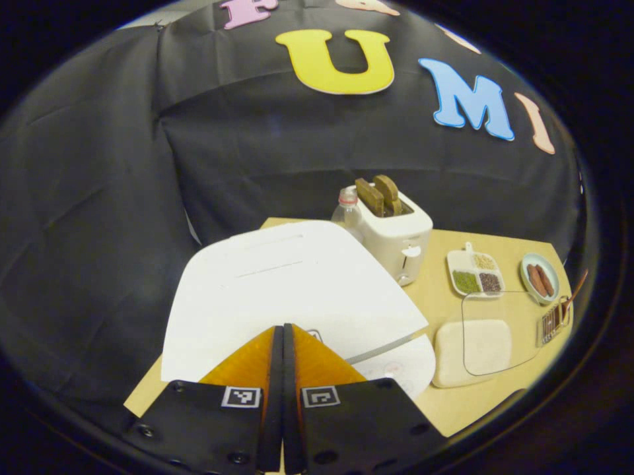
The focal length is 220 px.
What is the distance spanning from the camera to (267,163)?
68.4cm

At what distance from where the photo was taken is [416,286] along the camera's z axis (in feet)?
1.505

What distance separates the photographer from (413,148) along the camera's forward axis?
0.577 m

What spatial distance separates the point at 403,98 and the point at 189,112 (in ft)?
2.482

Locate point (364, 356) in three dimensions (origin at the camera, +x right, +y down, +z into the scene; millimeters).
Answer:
(45, 115, 151)

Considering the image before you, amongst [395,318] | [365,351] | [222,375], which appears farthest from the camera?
[395,318]

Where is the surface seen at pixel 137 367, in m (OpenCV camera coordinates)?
(-0.695, 0.618, 0.443)

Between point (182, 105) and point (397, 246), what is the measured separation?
896 millimetres

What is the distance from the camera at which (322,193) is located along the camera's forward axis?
735 mm

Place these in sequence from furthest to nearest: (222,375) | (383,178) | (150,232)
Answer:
(150,232) → (383,178) → (222,375)

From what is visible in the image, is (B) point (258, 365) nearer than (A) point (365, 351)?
Yes

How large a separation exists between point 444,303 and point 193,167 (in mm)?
993

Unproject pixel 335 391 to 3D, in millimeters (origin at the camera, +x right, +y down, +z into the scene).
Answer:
(11, 71, 64)

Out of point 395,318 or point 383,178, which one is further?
point 383,178

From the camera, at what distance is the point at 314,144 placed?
2.043 feet

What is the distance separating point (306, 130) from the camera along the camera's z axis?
0.594 metres

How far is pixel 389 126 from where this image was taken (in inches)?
21.56

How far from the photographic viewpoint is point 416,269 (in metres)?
0.433

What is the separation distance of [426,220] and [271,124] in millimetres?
566

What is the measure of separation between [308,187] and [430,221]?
45.9cm

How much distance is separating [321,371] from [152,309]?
0.867 metres

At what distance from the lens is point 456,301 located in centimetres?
39.2

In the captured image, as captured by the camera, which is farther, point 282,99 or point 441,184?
point 441,184
